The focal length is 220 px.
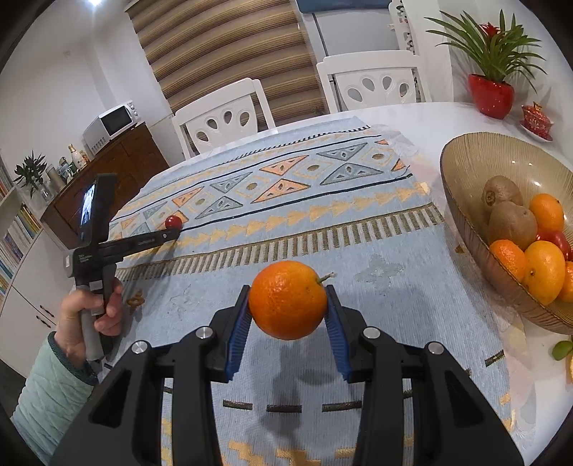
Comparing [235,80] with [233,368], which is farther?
[235,80]

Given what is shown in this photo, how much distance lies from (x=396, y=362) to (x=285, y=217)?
0.721 feet

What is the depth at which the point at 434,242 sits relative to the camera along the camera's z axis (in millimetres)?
172

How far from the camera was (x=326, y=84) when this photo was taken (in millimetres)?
558

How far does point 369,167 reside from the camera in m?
0.28

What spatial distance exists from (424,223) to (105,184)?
34.3 centimetres

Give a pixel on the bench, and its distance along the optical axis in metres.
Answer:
(423, 122), 0.374 metres

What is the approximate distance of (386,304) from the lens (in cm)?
15.4

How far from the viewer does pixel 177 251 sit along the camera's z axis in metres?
0.29

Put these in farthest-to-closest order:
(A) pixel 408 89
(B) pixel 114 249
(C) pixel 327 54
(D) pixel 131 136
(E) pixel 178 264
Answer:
(D) pixel 131 136, (C) pixel 327 54, (A) pixel 408 89, (E) pixel 178 264, (B) pixel 114 249

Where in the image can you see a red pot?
(491,95)

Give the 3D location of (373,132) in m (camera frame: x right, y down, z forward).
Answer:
(0.157, -0.188, 0.347)

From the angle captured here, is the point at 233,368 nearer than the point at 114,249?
Yes

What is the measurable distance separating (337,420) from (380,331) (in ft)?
0.29

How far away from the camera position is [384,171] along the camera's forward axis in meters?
0.27

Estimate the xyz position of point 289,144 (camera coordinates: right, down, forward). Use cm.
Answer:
(0.4, -18.8, 42.3)

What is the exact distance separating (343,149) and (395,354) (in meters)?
0.33

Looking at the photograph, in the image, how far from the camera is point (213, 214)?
1.053ft

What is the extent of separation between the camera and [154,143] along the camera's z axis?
157.7cm

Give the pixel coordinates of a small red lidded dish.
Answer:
(535, 118)

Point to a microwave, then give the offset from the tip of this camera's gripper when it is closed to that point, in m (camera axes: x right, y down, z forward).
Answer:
(115,124), offset (-1.338, -0.911, 1.030)
